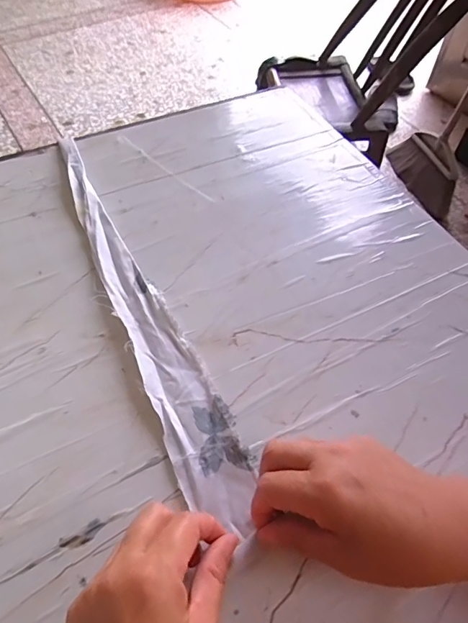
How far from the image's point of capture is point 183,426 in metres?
0.33

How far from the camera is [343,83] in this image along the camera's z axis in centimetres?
124.8

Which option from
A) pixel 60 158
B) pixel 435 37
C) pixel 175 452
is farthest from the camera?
pixel 435 37

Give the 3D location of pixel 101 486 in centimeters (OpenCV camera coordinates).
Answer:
(-9.4, 12.4, 30.9)

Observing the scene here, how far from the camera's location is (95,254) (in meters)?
0.42

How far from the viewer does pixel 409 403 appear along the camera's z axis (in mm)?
349

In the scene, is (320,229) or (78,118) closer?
(320,229)

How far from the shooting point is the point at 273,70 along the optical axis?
4.156 feet

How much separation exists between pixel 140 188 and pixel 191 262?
121 mm

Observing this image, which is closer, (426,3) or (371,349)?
(371,349)

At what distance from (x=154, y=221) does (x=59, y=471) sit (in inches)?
10.07

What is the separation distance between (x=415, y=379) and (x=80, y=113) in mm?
1712

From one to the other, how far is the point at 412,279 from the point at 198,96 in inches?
63.62

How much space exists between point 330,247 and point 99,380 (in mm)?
253

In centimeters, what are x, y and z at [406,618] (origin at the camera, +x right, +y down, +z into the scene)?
(10.7, 19.0, 27.1)

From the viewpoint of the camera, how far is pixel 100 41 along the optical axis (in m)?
2.02

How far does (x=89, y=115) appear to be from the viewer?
5.458 ft

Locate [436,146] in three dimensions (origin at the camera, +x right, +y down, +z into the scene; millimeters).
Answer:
(615, -502, 1329)

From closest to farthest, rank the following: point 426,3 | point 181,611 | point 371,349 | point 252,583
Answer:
point 181,611 → point 252,583 → point 371,349 → point 426,3

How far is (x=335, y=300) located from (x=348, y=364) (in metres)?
0.06

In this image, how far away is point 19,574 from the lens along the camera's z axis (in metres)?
0.28

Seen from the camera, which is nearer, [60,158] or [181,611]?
[181,611]

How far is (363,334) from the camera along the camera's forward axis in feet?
1.26
